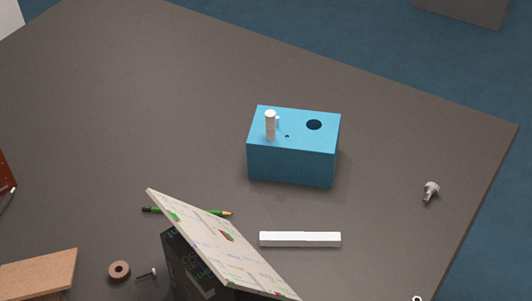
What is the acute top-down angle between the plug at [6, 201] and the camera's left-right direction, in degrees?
77
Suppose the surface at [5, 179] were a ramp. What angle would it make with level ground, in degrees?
90
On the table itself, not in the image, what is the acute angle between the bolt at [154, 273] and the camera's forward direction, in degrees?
69
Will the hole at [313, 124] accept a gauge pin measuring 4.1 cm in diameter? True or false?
false
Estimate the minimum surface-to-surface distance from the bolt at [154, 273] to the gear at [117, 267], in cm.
0.8
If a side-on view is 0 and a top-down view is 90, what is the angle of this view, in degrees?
46
